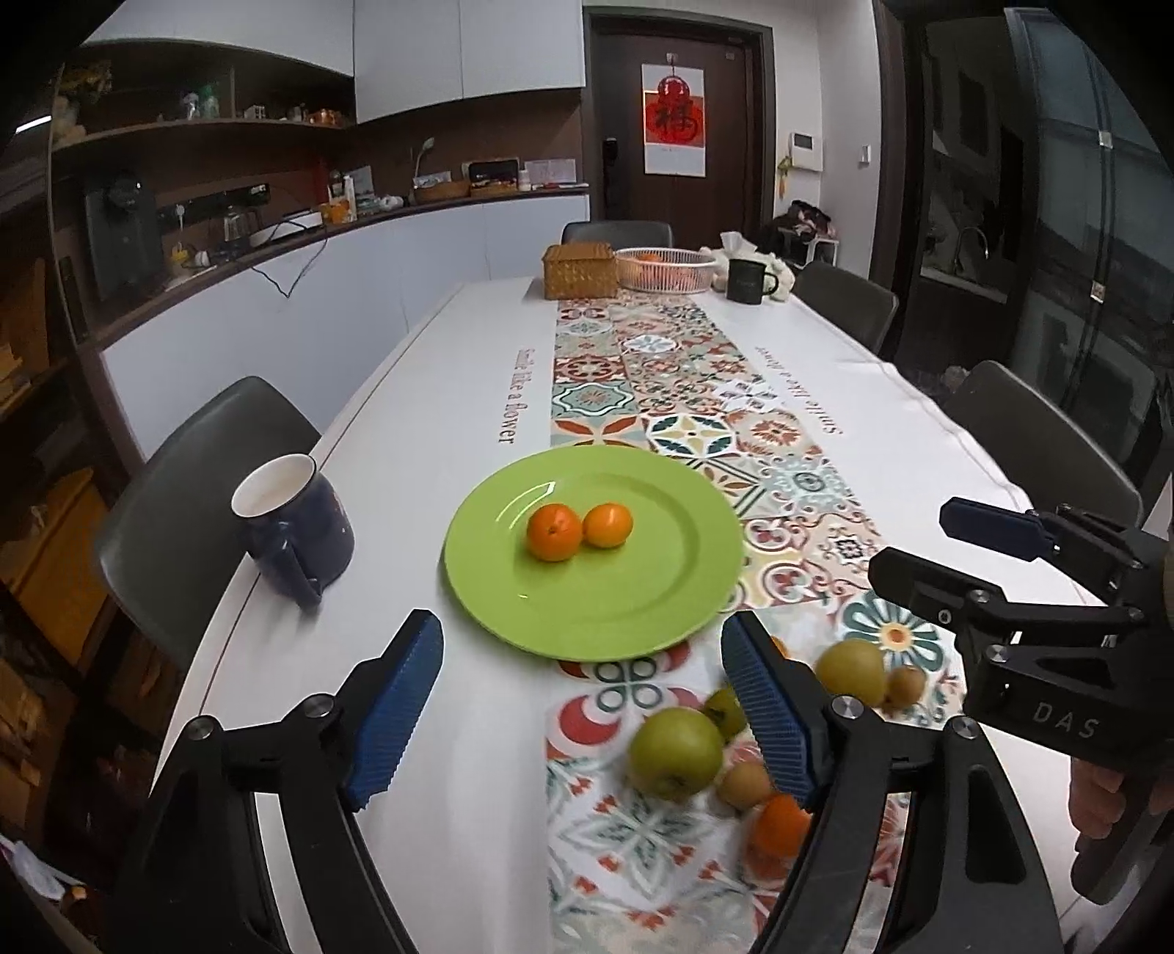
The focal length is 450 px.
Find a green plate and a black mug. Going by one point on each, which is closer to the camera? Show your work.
Green plate: pixel (629, 601), depth ≈ 29.6 cm
Black mug: pixel (748, 276), depth ≈ 85.8 cm
Depths: 29.6 < 85.8
Answer: green plate
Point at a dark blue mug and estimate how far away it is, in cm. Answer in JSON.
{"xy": [299, 538], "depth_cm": 27.9}
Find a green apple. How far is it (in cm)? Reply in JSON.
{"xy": [674, 753], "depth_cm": 18.0}
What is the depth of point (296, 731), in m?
0.064
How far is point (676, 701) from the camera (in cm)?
24.4
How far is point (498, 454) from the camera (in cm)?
45.1
